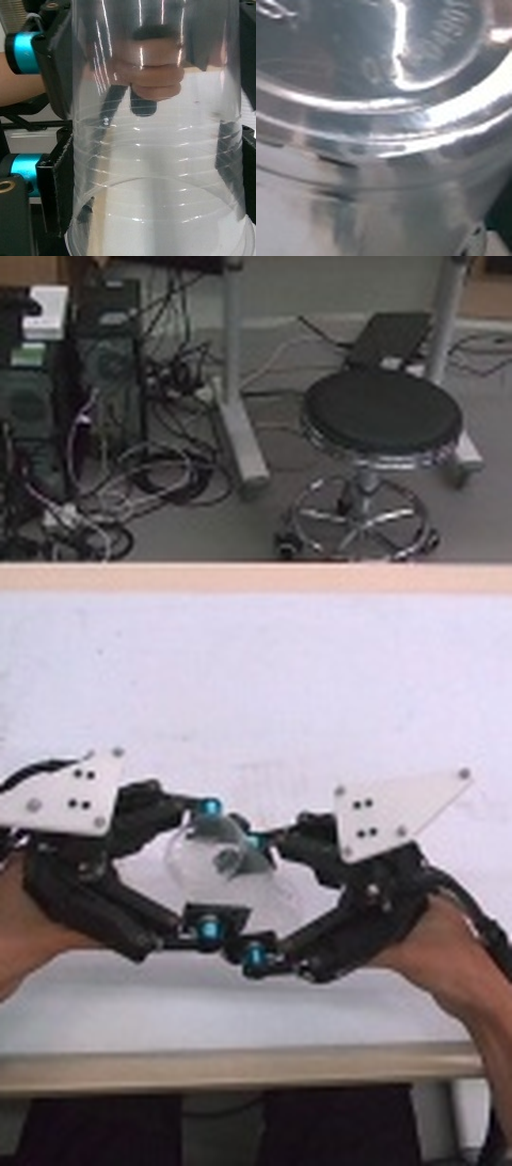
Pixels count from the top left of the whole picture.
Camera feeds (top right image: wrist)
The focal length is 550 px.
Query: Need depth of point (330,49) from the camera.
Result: ~77mm
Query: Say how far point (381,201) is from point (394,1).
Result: ~29mm
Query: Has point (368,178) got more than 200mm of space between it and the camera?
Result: no
